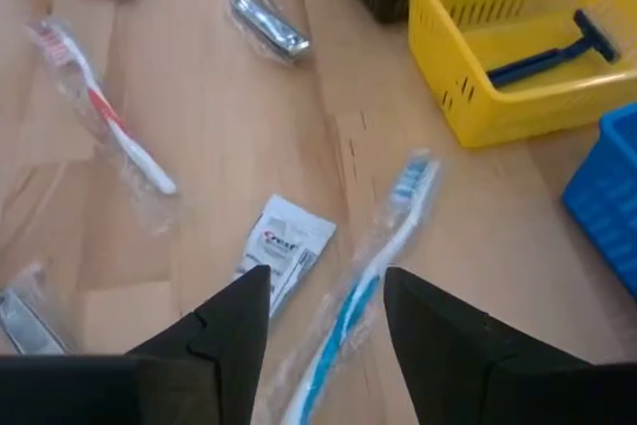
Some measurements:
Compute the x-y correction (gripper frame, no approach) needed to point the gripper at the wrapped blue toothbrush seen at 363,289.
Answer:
right: 2.0 centimeters and down: 4.1 centimeters
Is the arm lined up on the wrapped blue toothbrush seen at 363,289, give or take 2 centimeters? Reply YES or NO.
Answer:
NO
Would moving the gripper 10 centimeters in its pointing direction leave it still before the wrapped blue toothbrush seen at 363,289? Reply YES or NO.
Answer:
NO
